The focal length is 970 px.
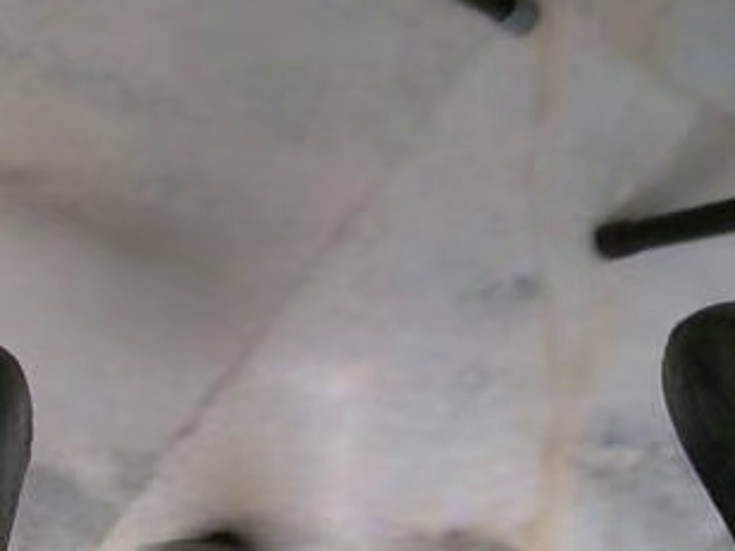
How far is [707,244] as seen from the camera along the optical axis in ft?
2.164

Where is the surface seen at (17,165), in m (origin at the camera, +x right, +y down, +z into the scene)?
(-0.233, -0.073, 0.624)

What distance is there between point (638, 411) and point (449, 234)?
6.46 inches

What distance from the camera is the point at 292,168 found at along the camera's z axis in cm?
63.9

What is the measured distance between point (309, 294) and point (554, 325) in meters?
0.159

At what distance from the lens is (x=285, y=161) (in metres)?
0.639

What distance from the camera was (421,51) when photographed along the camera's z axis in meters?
0.657

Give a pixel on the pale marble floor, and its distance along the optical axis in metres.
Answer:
(184, 184), 0.631 metres

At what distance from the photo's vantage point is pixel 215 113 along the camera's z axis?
0.638 metres

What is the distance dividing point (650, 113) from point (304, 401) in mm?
295

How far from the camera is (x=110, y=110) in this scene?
63.3 centimetres

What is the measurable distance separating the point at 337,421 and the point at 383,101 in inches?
8.35

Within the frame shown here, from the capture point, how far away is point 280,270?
0.630m

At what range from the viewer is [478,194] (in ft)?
2.129

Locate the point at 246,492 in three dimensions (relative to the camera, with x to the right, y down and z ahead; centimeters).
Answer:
(-7.8, 14.0, 61.2)

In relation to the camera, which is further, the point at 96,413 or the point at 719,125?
the point at 719,125
